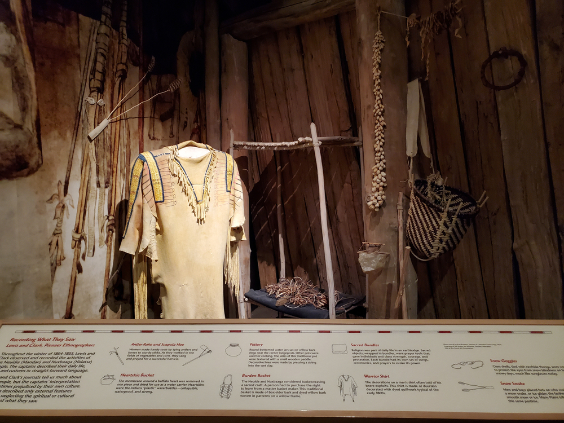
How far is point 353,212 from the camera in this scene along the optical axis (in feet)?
7.36

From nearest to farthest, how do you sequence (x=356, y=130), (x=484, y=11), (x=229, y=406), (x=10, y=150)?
(x=229, y=406) < (x=10, y=150) < (x=484, y=11) < (x=356, y=130)

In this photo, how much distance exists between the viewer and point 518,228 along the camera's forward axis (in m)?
1.67

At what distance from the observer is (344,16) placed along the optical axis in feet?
6.98

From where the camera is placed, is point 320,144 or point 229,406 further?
point 320,144

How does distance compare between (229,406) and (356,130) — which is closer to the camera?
(229,406)

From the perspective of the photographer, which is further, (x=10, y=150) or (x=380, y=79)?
(x=380, y=79)

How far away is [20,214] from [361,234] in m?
1.77

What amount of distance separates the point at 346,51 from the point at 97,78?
4.66ft

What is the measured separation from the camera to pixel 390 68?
1.71 metres

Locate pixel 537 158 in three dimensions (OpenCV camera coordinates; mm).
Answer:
(1161, -242, 1602)

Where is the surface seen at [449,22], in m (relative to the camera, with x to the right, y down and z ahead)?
(0.82, -0.93, 1.73)

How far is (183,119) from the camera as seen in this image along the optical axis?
2.28m

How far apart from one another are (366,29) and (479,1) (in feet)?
1.83

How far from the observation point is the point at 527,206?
1.64 metres

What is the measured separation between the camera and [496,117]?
171 centimetres

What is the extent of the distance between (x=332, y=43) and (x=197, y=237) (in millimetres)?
1486

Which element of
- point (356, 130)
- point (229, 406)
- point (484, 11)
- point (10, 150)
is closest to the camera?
point (229, 406)

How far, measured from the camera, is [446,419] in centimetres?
82

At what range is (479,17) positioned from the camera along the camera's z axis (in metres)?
1.72

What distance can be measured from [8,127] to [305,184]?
1598 mm

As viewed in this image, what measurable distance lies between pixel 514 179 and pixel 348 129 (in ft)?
3.10

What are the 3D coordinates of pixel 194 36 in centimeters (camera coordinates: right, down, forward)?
(-60, -119, 239)
